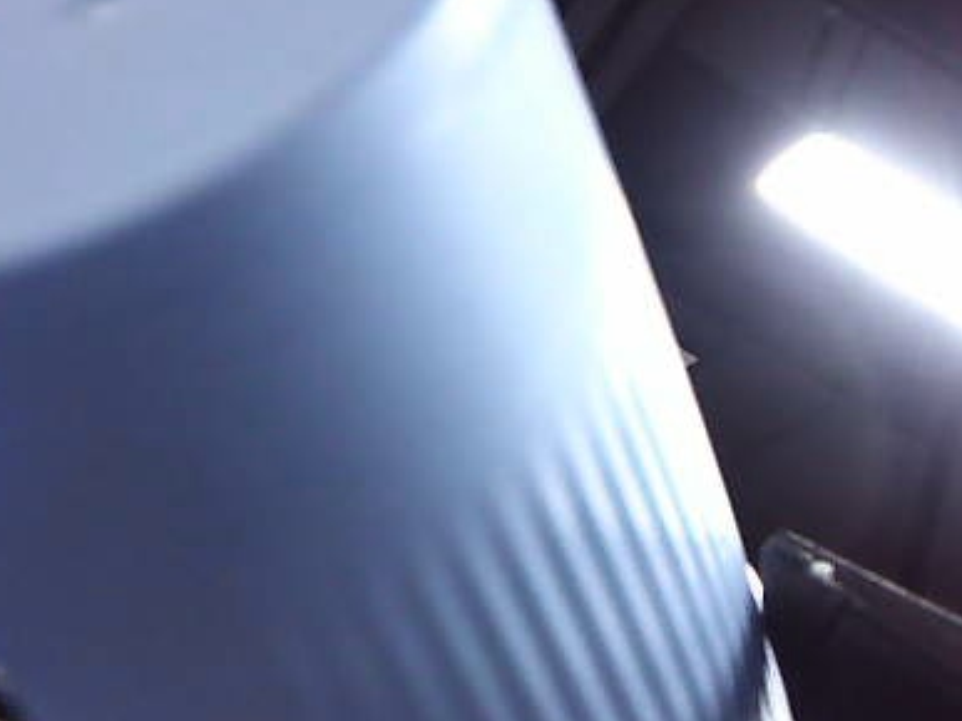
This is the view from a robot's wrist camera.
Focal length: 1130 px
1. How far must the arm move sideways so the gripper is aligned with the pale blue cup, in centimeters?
left 0.7 centimetres
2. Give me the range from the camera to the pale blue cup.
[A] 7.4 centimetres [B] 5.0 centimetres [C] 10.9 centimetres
A
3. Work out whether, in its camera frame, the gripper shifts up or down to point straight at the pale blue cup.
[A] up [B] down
A
